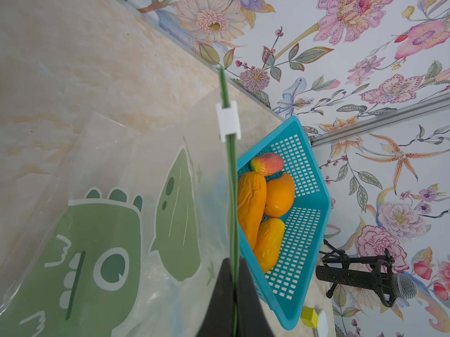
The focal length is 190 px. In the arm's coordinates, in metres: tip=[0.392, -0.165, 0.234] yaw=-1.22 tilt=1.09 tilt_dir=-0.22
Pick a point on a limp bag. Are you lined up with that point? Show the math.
Limp bag: at (112, 266)
Where the gripper would land if lowered straight down: (106, 252)
Error right in the picture ≈ 0.008 m
Error up in the picture ≈ -0.015 m
Picture right, in the arm's axes = (cos(yaw), sin(yaw)) = (cos(-1.22), sin(-1.22)) = (0.344, -0.939)
Picture up, in the arm's axes = (-sin(yaw), cos(yaw)) = (0.939, 0.344)
Move = error right · picture right + error up · picture up = 0.008 · (0.344, -0.939) + (-0.015) · (0.939, 0.344) = (-0.011, -0.013) m
Target = tip + move = (0.392, -0.165) + (-0.011, -0.013) = (0.381, -0.178) m
Distance to move = √((-0.011)² + (-0.013)²) = 0.017 m
Lined up (within 0.02 m)? 0.017 < 0.02, so yes
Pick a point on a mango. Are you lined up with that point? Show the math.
Mango: at (280, 188)
Where the gripper would land if lowered straight down: (106, 252)
Error right in the picture ≈ 0.317 m
Error up in the picture ≈ 0.121 m
Picture right, in the arm's axes = (cos(yaw), sin(yaw)) = (cos(-1.22), sin(-1.22)) = (0.344, -0.939)
Picture up, in the arm's axes = (-sin(yaw), cos(yaw)) = (0.939, 0.344)
Move = error right · picture right + error up · picture up = 0.317 · (0.344, -0.939) + 0.121 · (0.939, 0.344) = (0.223, -0.256) m
Target = tip + move = (0.392, -0.165) + (0.223, -0.256) = (0.615, -0.421) m
Distance to move = √(0.223² + (-0.256)²) = 0.340 m
Lined up (within 0.02 m)? 0.340 ≥ 0.02, so no
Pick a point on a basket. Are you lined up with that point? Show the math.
Basket: at (282, 286)
Where the gripper would land if lowered straight down: (106, 252)
Error right in the picture ≈ 0.299 m
Error up in the picture ≈ -0.064 m
Picture right, in the arm's axes = (cos(yaw), sin(yaw)) = (cos(-1.22), sin(-1.22)) = (0.344, -0.939)
Picture up, in the arm's axes = (-sin(yaw), cos(yaw)) = (0.939, 0.344)
Move = error right · picture right + error up · picture up = 0.299 · (0.344, -0.939) + (-0.064) · (0.939, 0.344) = (0.043, -0.303) m
Target = tip + move = (0.392, -0.165) + (0.043, -0.303) = (0.435, -0.468) m
Distance to move = √(0.043² + (-0.303)²) = 0.306 m
Lined up (within 0.02 m)? 0.306 ≥ 0.02, so no
